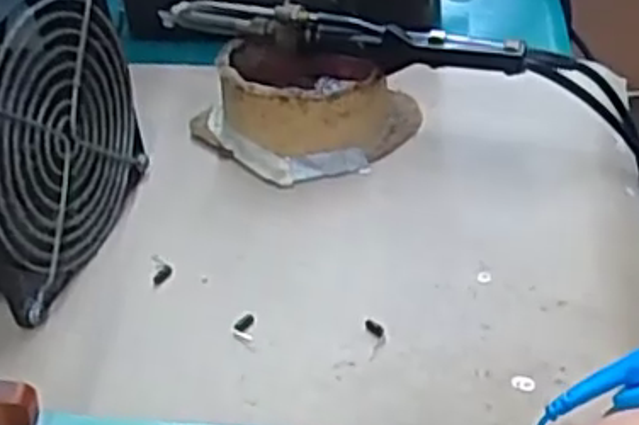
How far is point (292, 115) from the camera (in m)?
0.47
